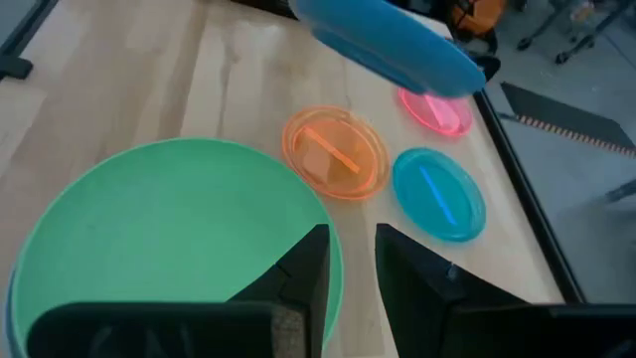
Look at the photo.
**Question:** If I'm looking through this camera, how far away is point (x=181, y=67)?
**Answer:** The distance from the camera to point (x=181, y=67) is 443 mm.

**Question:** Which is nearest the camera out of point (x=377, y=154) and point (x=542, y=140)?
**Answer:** Comparing how far point (x=377, y=154) and point (x=542, y=140) are from the camera, the nearer is point (x=377, y=154).

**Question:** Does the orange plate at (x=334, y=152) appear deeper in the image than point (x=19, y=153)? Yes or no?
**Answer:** Yes.

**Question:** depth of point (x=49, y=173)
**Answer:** The camera is separated from point (x=49, y=173) by 310 mm.

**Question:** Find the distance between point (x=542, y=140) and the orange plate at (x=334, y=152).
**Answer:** The estimated distance from the orange plate at (x=334, y=152) to point (x=542, y=140) is 2607 mm.

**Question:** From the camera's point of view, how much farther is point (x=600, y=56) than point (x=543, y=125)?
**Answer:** The extra depth of point (x=600, y=56) over point (x=543, y=125) is 1462 mm.

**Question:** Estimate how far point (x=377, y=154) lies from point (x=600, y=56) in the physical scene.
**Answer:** The real-world distance between point (x=600, y=56) and point (x=377, y=154) is approximately 5184 mm.

